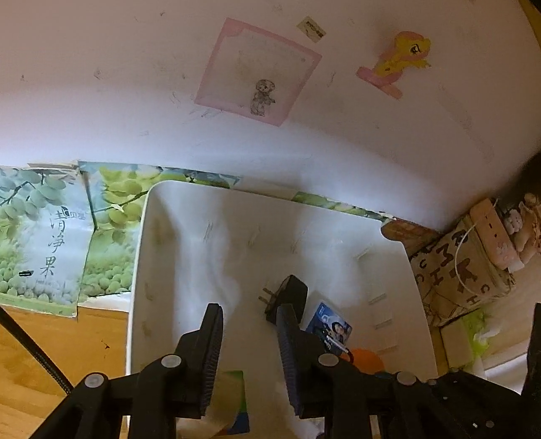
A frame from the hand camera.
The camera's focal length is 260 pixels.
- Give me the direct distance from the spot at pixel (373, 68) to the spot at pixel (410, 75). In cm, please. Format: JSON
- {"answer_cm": 3.8}
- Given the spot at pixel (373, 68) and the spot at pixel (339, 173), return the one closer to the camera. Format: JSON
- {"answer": "spot at pixel (373, 68)"}
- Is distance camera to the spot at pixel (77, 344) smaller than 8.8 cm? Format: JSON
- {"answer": false}
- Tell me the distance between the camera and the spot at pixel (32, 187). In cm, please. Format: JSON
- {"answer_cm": 17.7}
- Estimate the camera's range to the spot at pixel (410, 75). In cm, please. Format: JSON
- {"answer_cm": 17.0}
